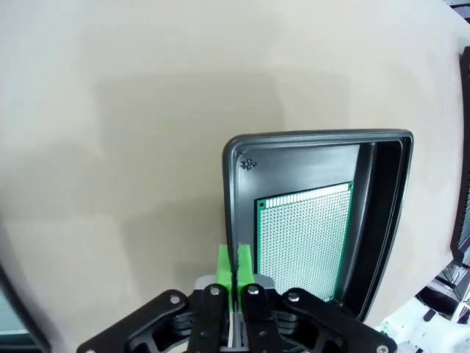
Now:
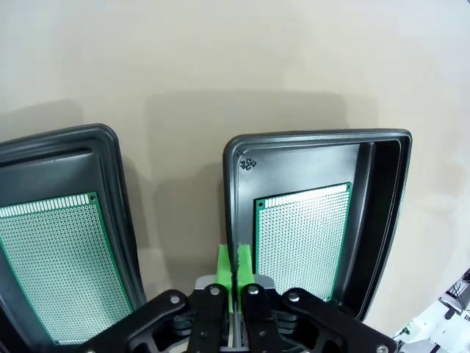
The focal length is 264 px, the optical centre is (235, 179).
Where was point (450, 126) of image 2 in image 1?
[369, 117]
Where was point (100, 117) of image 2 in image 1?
out of view
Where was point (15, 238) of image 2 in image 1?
out of view
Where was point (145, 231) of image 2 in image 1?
[12, 250]
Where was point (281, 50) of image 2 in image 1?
[87, 85]
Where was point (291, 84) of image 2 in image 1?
[100, 115]
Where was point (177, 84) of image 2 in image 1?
[9, 136]
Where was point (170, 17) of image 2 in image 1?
[0, 84]
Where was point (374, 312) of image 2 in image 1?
hidden
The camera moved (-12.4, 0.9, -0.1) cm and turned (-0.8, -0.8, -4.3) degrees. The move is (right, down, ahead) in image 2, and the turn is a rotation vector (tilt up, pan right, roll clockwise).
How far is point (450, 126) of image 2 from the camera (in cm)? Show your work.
Same point in image 1: (369, 117)
Lens distortion: too large to triangulate
Estimated depth ≈ 25.5 cm
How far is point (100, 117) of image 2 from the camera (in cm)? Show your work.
Same point in image 1: out of view, so can't triangulate
Estimated depth ≈ 12.9 cm
